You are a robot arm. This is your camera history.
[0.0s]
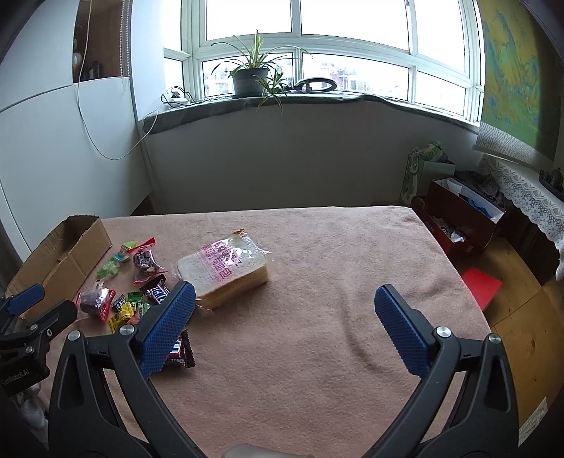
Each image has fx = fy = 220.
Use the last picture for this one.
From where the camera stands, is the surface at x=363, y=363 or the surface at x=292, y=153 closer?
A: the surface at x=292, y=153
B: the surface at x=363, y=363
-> B: the surface at x=363, y=363
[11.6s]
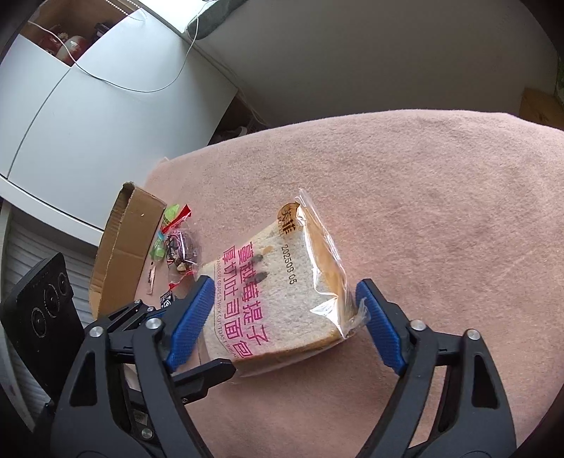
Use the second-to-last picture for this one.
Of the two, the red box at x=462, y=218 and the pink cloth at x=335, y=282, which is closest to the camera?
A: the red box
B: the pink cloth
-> B: the pink cloth
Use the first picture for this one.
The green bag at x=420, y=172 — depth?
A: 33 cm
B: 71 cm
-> B: 71 cm
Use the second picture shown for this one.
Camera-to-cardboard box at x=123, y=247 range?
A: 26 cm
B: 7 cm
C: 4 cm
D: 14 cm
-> A: 26 cm
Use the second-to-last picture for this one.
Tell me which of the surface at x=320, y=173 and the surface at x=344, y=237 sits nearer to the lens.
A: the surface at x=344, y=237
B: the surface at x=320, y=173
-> A: the surface at x=344, y=237
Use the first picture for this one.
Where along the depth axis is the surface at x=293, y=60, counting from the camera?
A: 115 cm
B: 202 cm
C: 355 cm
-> A: 115 cm
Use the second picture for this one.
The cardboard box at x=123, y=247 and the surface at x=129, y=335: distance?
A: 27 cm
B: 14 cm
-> A: 27 cm
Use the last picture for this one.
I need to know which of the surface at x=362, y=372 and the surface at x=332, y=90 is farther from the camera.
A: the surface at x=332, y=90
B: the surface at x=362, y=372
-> A: the surface at x=332, y=90
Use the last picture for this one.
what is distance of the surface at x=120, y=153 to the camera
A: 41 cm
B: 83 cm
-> A: 41 cm
